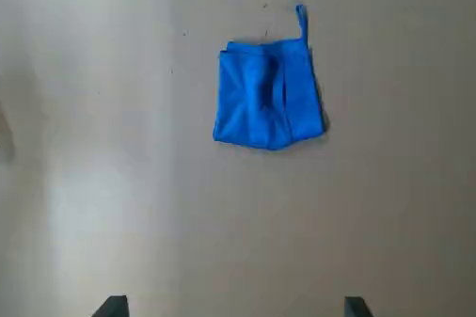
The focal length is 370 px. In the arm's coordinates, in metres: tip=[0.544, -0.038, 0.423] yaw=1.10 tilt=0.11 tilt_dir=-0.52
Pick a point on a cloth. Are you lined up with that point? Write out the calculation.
Cloth: pixel (269, 105)
Where the gripper would land: (255, 147)
Offset right in the image ≈ 0.021 m
Offset up in the image ≈ 0.062 m
Image right, in the arm's axes = (cos(yaw), sin(yaw)) = (cos(1.10), sin(1.10)) = (0.454, 0.891)
Image up, in the arm's axes = (-sin(yaw), cos(yaw)) = (-0.891, 0.454)
Move = offset right * image right + offset up * image up = 0.021 * (0.454, 0.891) + 0.062 * (-0.891, 0.454) = (-0.046, 0.047) m
Goal = tip + move = (0.544, -0.038) + (-0.046, 0.047) = (0.498, 0.009) m
Length of the move = sqrt((-0.046)^2 + 0.047^2) = 0.066 m
Lined up (within 0.02 m)? 0.066 >= 0.02, so no
